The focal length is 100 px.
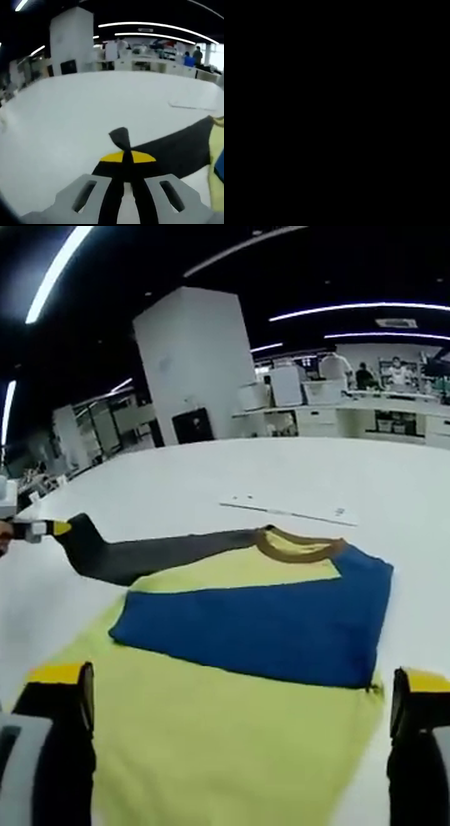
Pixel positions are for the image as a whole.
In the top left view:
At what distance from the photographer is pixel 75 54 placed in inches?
86.69

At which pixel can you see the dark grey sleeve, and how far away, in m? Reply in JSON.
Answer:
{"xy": [179, 150], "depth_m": 0.180}

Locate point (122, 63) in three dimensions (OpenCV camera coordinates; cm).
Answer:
(19.7, -107.1, 201.6)

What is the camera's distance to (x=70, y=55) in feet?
6.942

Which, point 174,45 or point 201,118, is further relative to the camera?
point 174,45

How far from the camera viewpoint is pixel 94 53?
204.3 centimetres

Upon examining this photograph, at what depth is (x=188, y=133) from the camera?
0.713 feet

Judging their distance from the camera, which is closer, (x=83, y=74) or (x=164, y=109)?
(x=164, y=109)

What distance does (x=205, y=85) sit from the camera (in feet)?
1.826

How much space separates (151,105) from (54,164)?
15.23 inches

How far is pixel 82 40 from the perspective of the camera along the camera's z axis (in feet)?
7.256

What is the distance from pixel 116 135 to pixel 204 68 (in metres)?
2.900

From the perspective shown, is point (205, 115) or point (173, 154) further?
point (205, 115)

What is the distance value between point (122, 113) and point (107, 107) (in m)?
0.073

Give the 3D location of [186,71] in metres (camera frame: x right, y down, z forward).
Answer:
(1.693, -0.931, 1.668)

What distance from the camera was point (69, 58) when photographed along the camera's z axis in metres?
2.180

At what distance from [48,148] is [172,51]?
654.0cm

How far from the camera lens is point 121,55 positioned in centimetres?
196.8
